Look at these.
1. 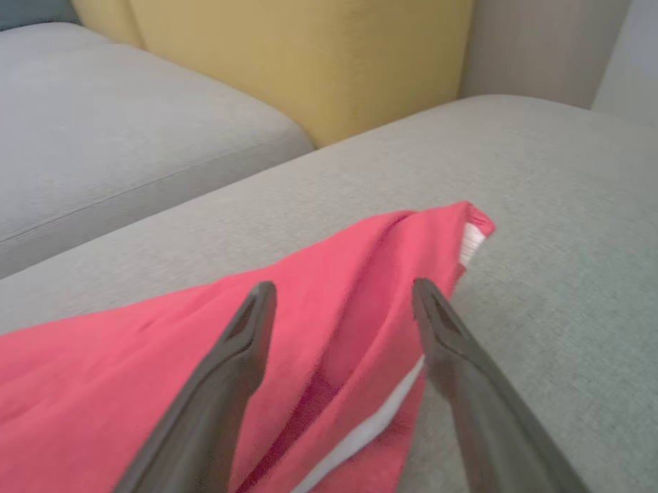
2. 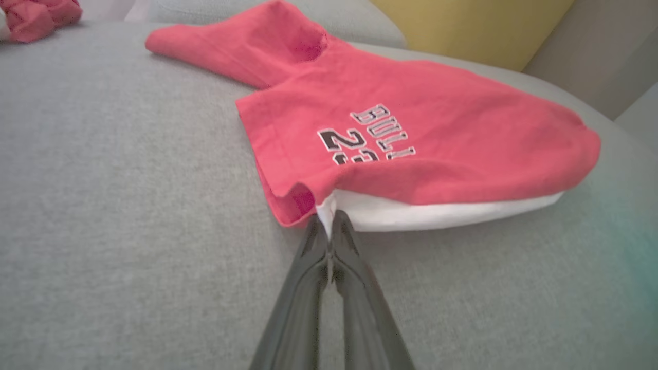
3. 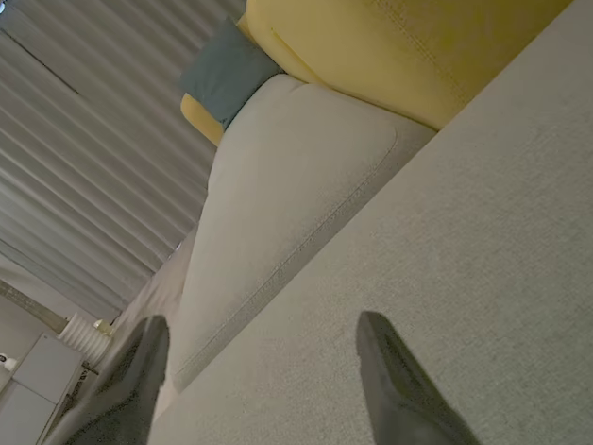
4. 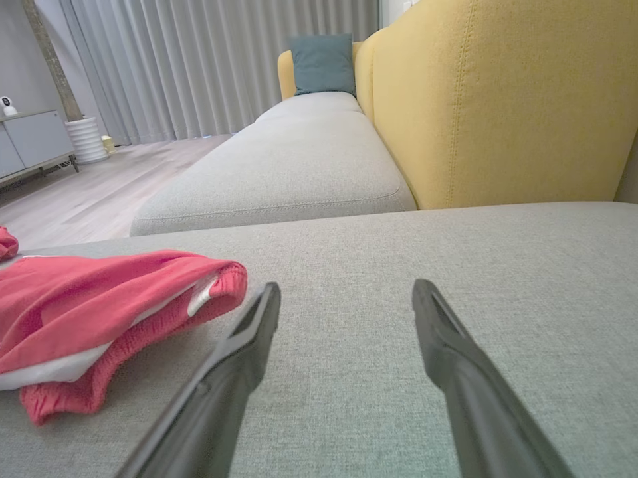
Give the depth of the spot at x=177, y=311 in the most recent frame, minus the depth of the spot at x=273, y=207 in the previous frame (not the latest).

-57.8 centimetres

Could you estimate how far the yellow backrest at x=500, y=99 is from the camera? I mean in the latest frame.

44.9 centimetres

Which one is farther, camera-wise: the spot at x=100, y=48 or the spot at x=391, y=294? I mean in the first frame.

The spot at x=100, y=48

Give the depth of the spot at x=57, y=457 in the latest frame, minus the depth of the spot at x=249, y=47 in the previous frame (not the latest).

-257.0 centimetres

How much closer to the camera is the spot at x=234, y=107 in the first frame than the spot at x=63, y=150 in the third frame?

309.7 centimetres

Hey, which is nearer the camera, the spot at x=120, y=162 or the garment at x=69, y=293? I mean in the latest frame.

The garment at x=69, y=293

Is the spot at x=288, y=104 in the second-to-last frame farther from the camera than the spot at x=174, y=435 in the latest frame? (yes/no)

Yes

